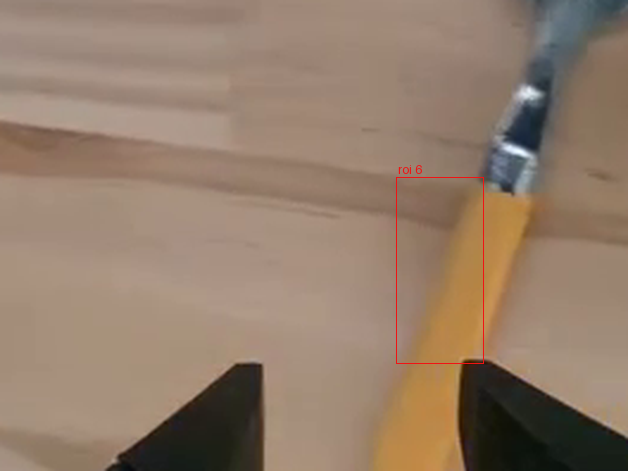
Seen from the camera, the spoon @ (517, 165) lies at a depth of 17 cm.
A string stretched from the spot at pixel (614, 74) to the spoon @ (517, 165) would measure 3 cm.
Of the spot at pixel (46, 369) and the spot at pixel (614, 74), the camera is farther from the spot at pixel (46, 369).
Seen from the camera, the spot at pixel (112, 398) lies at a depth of 23 cm.
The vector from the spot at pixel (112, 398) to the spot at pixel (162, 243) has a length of 5 cm.
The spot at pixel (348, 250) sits 19 cm from the camera.
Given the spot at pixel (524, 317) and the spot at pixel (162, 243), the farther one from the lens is the spot at pixel (162, 243).
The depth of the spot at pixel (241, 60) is 19 cm.
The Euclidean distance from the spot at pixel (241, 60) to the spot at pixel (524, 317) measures 9 cm.
